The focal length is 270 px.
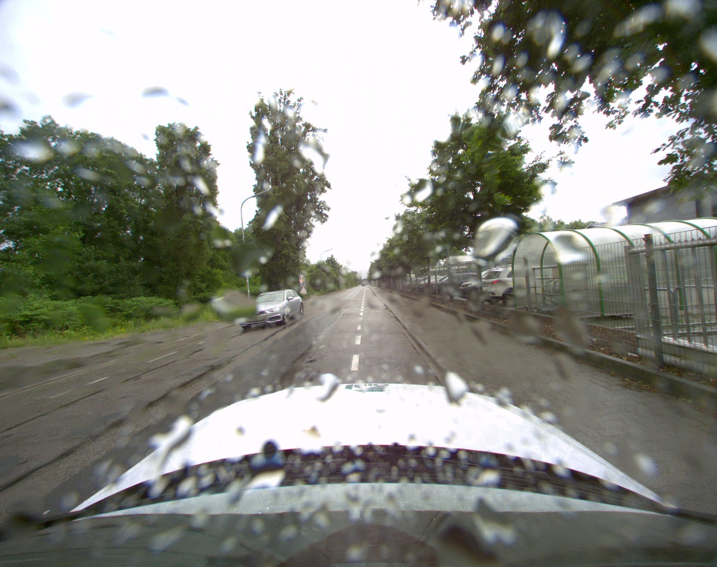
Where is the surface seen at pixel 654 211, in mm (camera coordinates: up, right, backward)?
(5726, 23993, -22089)

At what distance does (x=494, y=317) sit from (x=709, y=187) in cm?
475

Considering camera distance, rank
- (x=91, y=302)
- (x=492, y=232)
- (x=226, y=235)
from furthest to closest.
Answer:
(x=226, y=235) > (x=91, y=302) > (x=492, y=232)

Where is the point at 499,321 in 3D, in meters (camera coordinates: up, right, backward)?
(-1.01, 3.51, -6.94)

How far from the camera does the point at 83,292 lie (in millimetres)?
26205

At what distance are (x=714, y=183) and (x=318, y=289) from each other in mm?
48553

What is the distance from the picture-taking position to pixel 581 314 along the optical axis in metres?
6.96

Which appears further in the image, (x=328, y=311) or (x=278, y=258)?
(x=278, y=258)

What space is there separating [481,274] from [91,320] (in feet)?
104

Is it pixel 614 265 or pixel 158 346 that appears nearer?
pixel 614 265

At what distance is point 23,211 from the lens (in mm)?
26527

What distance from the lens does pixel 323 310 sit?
52.9 ft

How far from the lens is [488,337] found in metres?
6.05

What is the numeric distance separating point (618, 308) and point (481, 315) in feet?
10.8

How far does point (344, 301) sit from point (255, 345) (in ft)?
40.2

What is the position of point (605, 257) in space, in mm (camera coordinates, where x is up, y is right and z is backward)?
(348, 3442, -3811)

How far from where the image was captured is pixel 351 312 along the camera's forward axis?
13.6 meters

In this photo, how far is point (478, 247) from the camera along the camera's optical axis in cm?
962

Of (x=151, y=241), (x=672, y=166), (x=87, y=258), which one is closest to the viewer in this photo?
(x=672, y=166)

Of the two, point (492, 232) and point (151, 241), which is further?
point (151, 241)

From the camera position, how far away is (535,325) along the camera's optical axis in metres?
5.84

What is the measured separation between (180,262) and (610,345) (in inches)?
1672

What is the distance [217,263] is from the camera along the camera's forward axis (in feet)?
170
